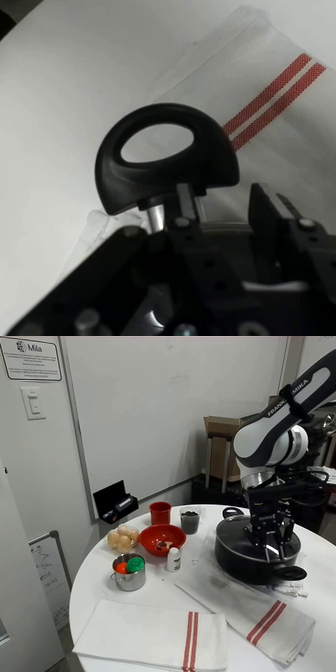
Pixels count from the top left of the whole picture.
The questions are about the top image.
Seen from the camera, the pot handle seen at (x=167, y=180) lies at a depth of 7.4 inches.
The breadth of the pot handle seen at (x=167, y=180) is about 2.0 inches.
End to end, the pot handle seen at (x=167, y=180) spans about 3.1 inches.
